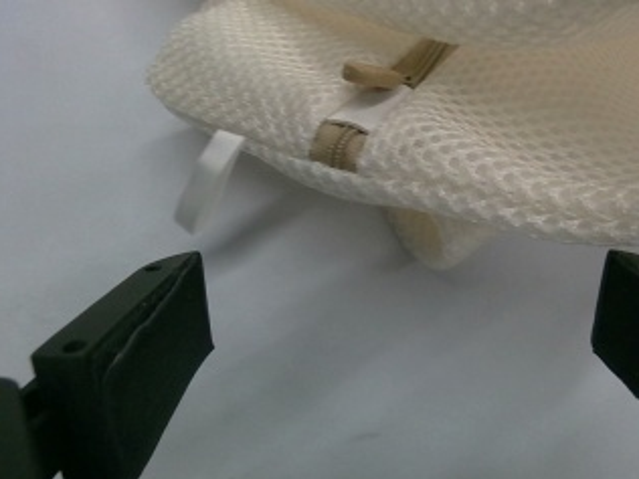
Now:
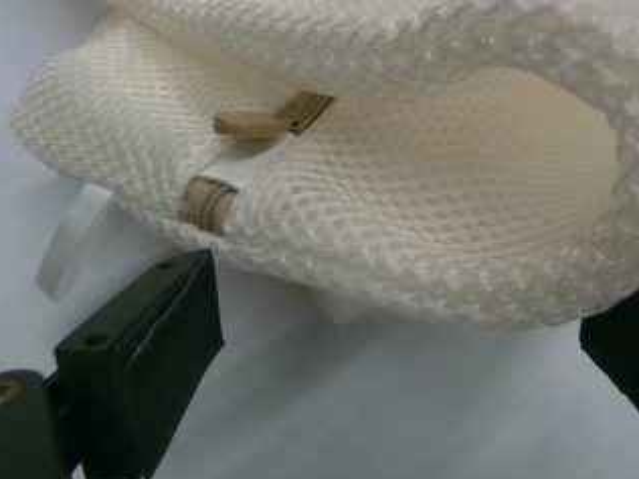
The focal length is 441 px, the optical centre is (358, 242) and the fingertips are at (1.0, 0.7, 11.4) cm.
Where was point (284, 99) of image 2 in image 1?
[395, 56]
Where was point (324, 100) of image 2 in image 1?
[433, 57]
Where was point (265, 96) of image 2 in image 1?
[380, 52]
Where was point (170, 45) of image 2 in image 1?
[286, 9]
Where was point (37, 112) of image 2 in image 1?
[174, 66]
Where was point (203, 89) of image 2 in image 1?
[322, 47]
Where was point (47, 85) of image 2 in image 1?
[183, 43]
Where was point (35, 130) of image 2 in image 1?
[172, 82]
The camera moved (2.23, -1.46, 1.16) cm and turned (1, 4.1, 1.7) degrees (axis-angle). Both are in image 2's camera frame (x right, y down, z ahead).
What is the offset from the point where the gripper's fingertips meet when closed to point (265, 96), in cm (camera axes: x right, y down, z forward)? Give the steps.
Same point in image 1: (380, 52)
Lens distortion: small
Without the rotation = (380, 52) rotated by (-1, -4.1, -1.7) degrees = (343, 61)
Shift in x = 343 − 265 = 78 px
Pixels from centre = 343 − 358 = -15 px
Depth = (focal length × move right − pixels from centre × move ahead) ÷ shift = (441 × 2.23 − (-15) × 1.16) ÷ 78 = (983.43 − (-17.4)) ÷ 78 = 1000.83 ÷ 78 = 12.8 cm
Right of the camera = (x − centre x) × depth ÷ focal length = (265 − 358) × 12.8 ÷ 441 = -2.7 cm
Down from the camera = (y − centre y) × depth ÷ focal length = (96 − 242) × 12.8 ÷ 441 = -4.2 cm
From the fingertips = (right, down, depth) − fingertips = (-2.7, -4.2, 12.8) − (1.0, 0.7, 11.4) = (-3.7, -4.9, 1.4) cm
If I closed now, would that point be between the fingertips? no
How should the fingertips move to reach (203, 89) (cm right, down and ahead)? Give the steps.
Same point in image 1: (322, 47)
Lens distortion: small
Without the rotation = (322, 47) rotated by (-1, -4.1, -1.7) degrees = (285, 56)
Shift in x = 285 − 203 = 82 px
Pixels from centre = 285 − 358 = -73 px
Depth = (focal length × move right − pixels from centre × move ahead) ÷ shift = (441 × 2.23 − (-73) × 1.16) ÷ 82 = (983.43 − (-84.68)) ÷ 82 = 1068.11 ÷ 82 = 13.0 cm
Right of the camera = (x − centre x) × depth ÷ focal length = (203 − 358) × 13.0 ÷ 441 = -4.6 cm
Down from the camera = (y − centre y) × depth ÷ focal length = (89 − 242) × 13.0 ÷ 441 = -4.5 cm
From the fingertips = (right, down, depth) − fingertips = (-4.6, -4.5, 13.0) − (1.0, 0.7, 11.4) = (-5.6, -5.2, 1.6) cm
If I closed now, would that point be between the fingertips? no
